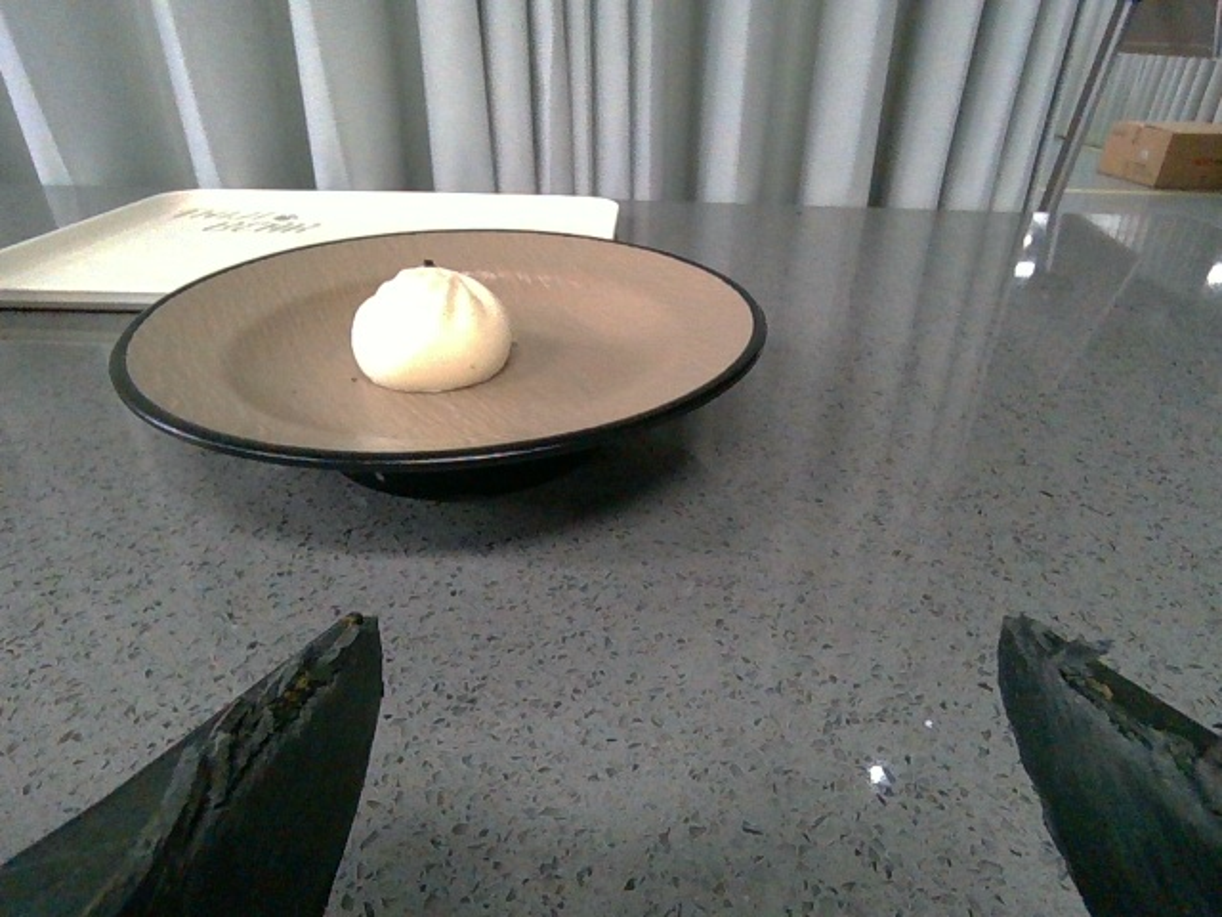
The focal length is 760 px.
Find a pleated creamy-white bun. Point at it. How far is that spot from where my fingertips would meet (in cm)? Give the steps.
Where the fingertips would meet: pixel (671, 638), depth ≈ 10.0 cm
Pleated creamy-white bun: pixel (434, 333), depth ≈ 26.5 cm
Forward = object depth − fingertip depth = 26.5 − 10.0 = 16.5 cm
Right of the fingertips ≈ -7.0 cm
Down from the fingertips ≈ -6.9 cm
Distance = √(forward² + right² + down²) = √(16.5² + (-7.0)² + (-6.9)²) = 19.2 cm
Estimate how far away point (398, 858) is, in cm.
14.9
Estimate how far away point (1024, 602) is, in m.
0.218
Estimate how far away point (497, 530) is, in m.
0.245
